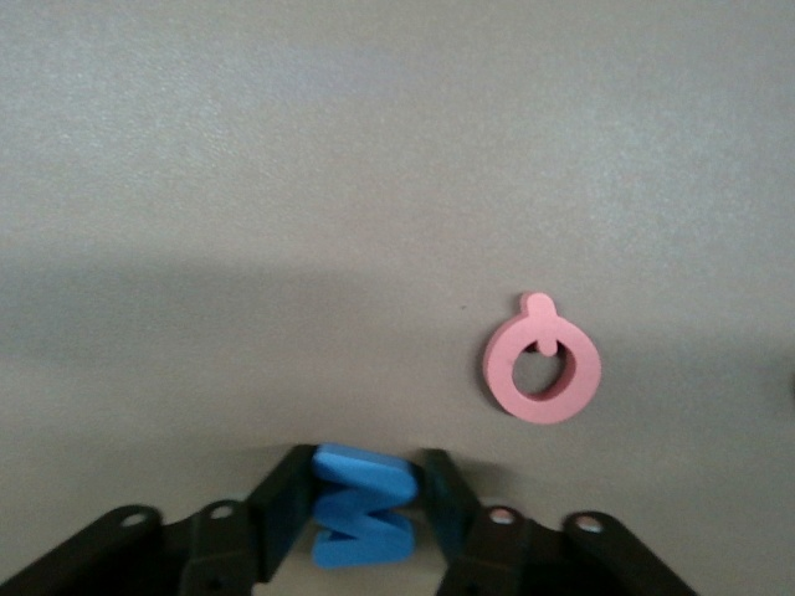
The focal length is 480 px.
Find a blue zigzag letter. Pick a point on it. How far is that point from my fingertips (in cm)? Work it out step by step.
Where the fingertips would meet: pixel (371, 485), depth ≈ 16.4 cm
Blue zigzag letter: pixel (364, 522), depth ≈ 14.5 cm
Forward = object depth - fingertip depth = 14.5 - 16.4 = -1.9 cm
Right of the fingertips ≈ -0.1 cm
Down from the fingertips ≈ 0.4 cm
Straight-line distance = sqrt(forward^2 + right^2 + down^2) = sqrt((-1.9)^2 + (-0.1)^2 + 0.4^2) = 1.9 cm
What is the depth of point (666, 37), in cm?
13.3
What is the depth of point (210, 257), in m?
0.144
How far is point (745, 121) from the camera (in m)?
0.135
